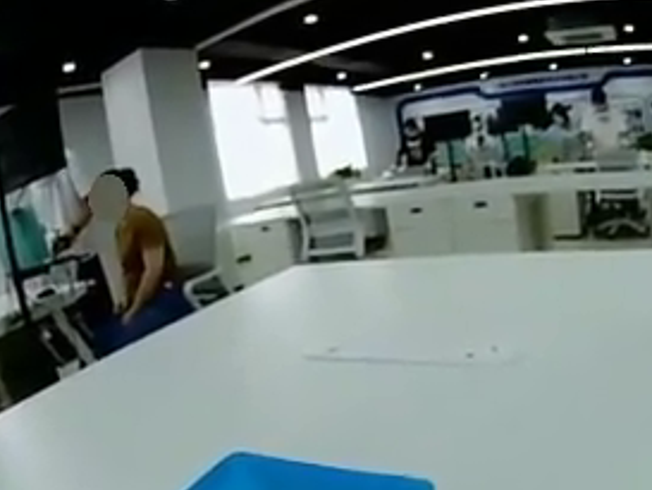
**Question:** From where this photo was taken, how far away is the spot at pixel <462, 366>? Use a full sentence.
**Answer:** The image puts the spot at pixel <462, 366> at a depth of 1.8 ft.

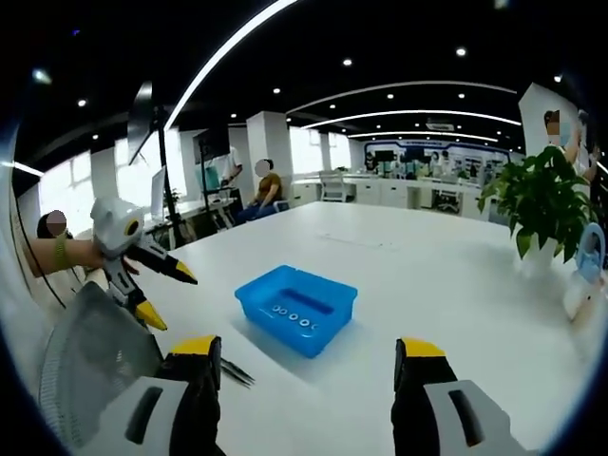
**Question:** From where this photo was taken, how far away is the container seen at <296, 306>? Use a full sentence.
**Answer:** The image puts the container seen at <296, 306> at a depth of 1.1 ft.

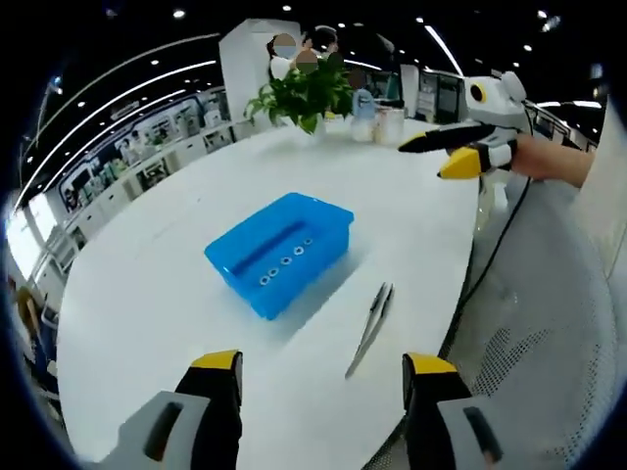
**Question:** From where this photo was taken, how far away is the container seen at <279, 253>? Use a full sentence.
**Answer:** The image puts the container seen at <279, 253> at a depth of 0.9 ft.

